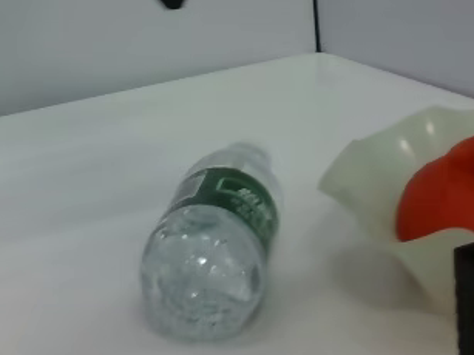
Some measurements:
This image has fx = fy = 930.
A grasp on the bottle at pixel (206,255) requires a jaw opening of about 55 mm.
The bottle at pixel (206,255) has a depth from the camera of 436 mm.
